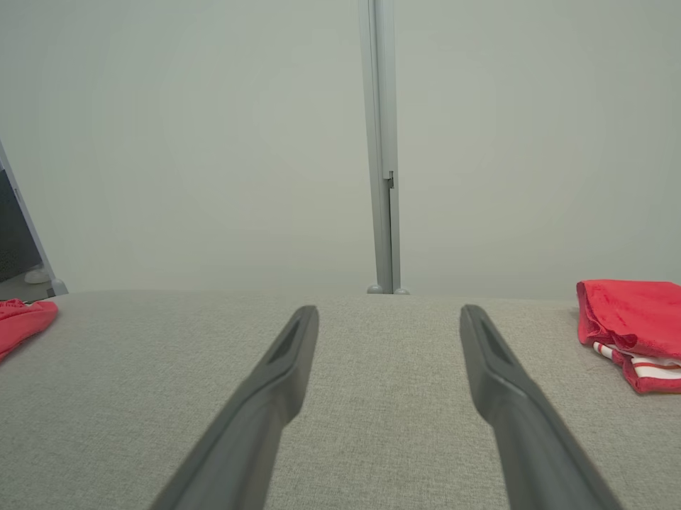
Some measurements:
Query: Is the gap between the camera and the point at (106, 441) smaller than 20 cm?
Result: no
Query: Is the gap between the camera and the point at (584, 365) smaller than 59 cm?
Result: yes
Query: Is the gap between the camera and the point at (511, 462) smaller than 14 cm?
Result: yes
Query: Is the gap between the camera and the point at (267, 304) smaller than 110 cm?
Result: yes
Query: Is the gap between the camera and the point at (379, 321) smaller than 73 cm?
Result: yes
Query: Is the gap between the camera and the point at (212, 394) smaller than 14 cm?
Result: no
